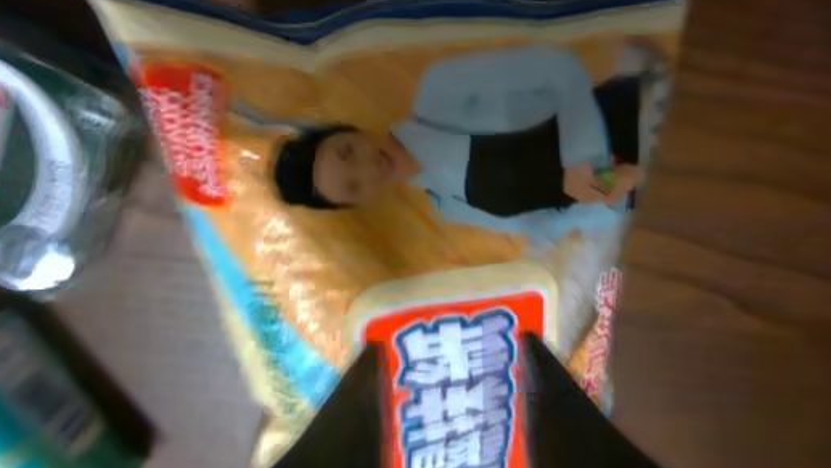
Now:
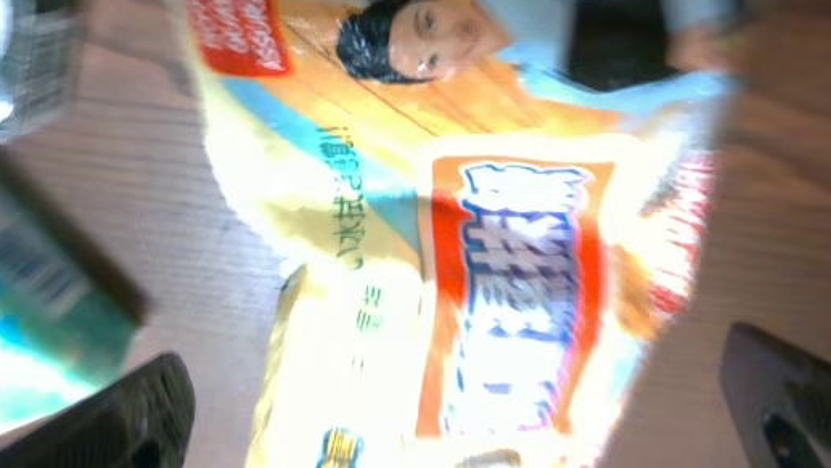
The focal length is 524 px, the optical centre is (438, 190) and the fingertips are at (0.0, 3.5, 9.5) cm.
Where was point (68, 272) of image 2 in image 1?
[85, 412]
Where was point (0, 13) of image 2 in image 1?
[79, 198]
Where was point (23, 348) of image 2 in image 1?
out of view
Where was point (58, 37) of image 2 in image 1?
[115, 211]
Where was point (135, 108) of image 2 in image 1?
[167, 260]
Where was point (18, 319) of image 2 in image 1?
[41, 461]
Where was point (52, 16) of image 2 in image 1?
[113, 196]
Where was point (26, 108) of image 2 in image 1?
[81, 269]
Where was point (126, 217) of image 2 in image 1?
[148, 356]
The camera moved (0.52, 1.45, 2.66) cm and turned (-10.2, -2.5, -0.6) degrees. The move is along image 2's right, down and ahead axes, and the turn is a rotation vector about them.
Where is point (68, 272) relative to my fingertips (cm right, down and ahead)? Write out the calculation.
In image 1: (85, 412)
Lens distortion: small
With the camera's turn undone = (85, 412) rotated by (10.2, 2.5, 0.6) degrees = (134, 301)
Shift in x = 134 - 68 = 66 px
Pixels from centre = 134 - 438 = -304 px
Depth = (focal length * move right - pixels from centre * move ahead) / shift = (524 * 0.52 - (-304) * 2.66) / 66 = (272.48 - (-808.64)) / 66 = 1081.12 / 66 = 16.4 cm
Right of the camera ≈ -11.8 cm
Down from the camera ≈ 2.6 cm
Offset = (right, down, depth) - fingertips = (-11.8, 2.6, 16.4) - (0.0, 3.5, 9.5) = (-11.8, -0.9, 6.9) cm
Between the fingers? no
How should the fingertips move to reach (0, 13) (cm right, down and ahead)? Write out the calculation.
In image 1: (79, 198)
Lens distortion: small
With the camera's turn undone = (79, 198) rotated by (10.2, 2.5, 0.6) degrees = (108, 101)
Shift in x = 108 - 0 = 108 px
Pixels from centre = 108 - 438 = -330 px
Depth = (focal length * move right - pixels from centre * move ahead) / shift = (524 * 0.52 - (-330) * 2.66) / 108 = (272.48 - (-877.8)) / 108 = 1150.28 / 108 = 10.7 cm
Right of the camera = (x - centre x) * depth / focal length = (0 - 438) * 10.7 / 524 = -8.9 cm
Down from the camera = (y - centre y) * depth / focal length = (13 - 190) * 10.7 / 524 = -3.6 cm
Offset = (right, down, depth) - fingertips = (-8.9, -3.6, 10.7) - (0.0, 3.5, 9.5) = (-8.9, -7.1, 1.2) cm
Between the fingers? no
